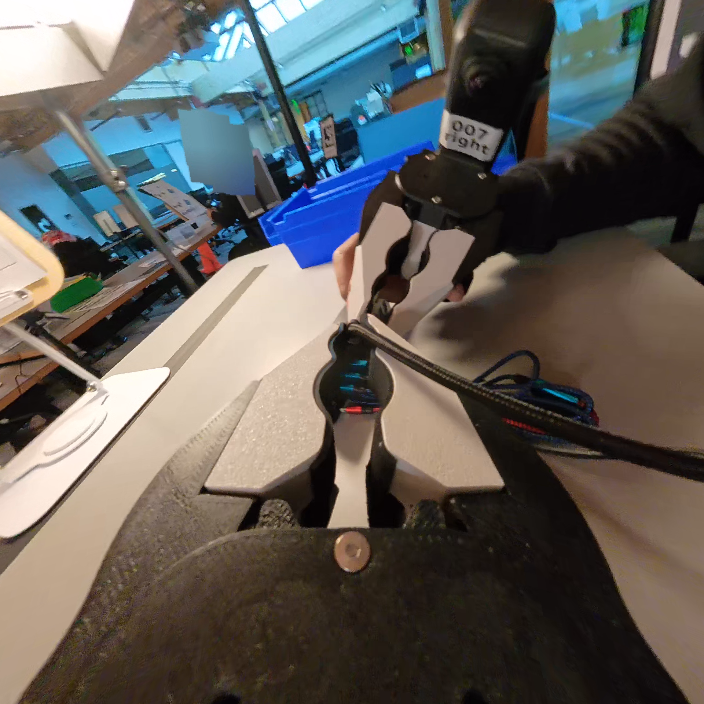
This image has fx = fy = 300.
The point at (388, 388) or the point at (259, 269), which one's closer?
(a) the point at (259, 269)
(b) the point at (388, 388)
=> b
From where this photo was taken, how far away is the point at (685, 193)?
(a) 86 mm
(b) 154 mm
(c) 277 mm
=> c
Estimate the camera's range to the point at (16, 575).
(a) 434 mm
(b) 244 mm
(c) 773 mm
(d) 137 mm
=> b
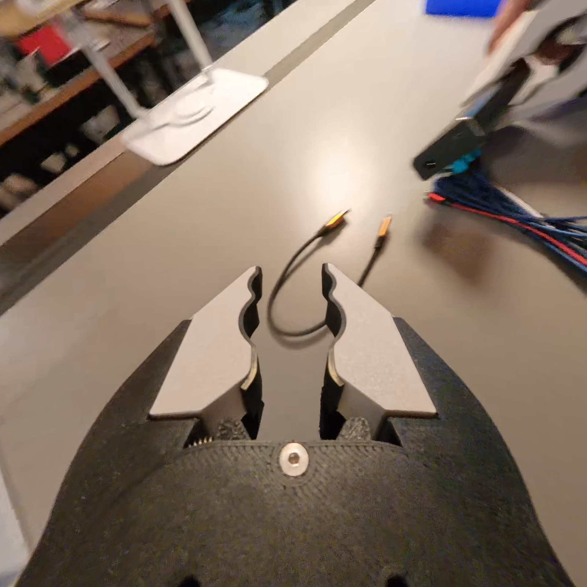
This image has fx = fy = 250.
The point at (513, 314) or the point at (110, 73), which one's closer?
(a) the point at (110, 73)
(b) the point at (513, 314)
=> b
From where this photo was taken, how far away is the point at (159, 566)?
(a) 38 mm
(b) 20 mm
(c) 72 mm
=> a
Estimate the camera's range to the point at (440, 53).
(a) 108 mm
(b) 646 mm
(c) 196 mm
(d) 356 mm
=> d
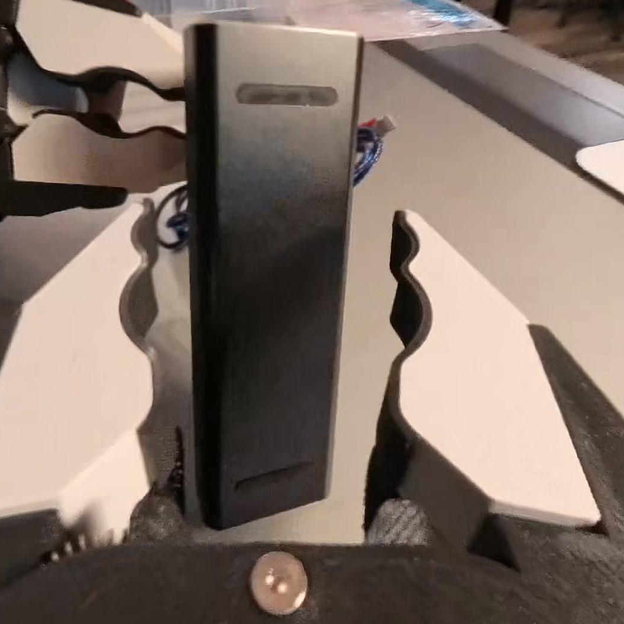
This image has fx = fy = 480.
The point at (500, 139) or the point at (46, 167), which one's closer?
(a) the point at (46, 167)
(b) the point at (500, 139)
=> a
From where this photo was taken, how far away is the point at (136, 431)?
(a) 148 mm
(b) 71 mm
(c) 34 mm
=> b
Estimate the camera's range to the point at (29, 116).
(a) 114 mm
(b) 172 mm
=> b
